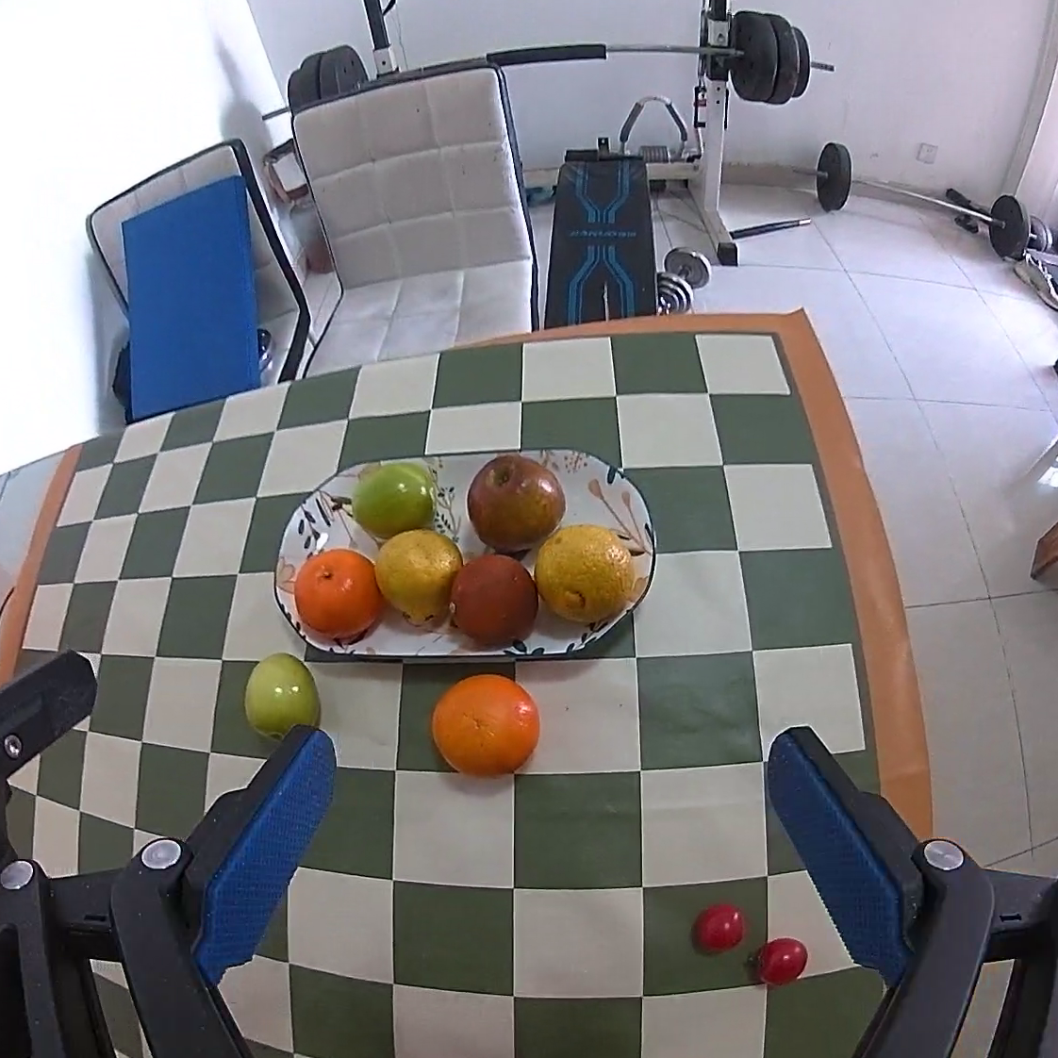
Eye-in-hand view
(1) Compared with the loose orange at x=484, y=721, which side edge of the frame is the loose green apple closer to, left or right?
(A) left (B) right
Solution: A
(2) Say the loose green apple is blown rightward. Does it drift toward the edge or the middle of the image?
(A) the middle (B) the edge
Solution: A
